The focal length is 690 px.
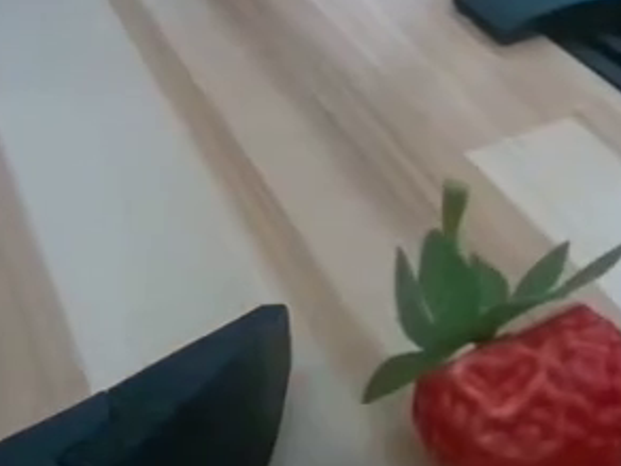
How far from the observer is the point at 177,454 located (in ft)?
0.241

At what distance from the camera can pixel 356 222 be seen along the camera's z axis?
0.141m

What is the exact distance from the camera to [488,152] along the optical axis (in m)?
0.155

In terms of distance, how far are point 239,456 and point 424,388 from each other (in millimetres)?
24

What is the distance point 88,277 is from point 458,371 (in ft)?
0.245

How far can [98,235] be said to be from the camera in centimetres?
14.0

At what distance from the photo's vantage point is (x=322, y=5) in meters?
0.202

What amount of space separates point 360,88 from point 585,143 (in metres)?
0.058

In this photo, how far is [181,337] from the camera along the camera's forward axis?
0.123m

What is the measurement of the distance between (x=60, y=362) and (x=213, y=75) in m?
0.083

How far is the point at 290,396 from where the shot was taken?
114 mm

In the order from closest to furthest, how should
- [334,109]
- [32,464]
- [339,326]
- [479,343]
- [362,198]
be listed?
[32,464], [479,343], [339,326], [362,198], [334,109]

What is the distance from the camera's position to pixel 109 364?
0.394 ft

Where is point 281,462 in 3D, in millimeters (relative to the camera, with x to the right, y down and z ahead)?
(-4, 34, 106)

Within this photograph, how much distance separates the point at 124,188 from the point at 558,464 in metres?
0.103

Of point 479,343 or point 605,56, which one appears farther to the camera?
point 605,56

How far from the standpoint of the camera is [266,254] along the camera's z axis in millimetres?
136

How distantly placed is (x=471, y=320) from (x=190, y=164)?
0.266 feet

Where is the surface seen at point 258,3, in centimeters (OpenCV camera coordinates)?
(-1.4, -6.6, 20.2)

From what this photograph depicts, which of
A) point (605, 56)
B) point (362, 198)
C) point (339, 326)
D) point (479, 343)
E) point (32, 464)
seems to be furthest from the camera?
point (605, 56)

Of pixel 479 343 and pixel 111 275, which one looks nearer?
pixel 479 343

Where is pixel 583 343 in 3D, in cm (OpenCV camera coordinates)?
(3.4, 1.4, 8.3)

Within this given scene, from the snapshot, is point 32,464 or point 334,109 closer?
point 32,464
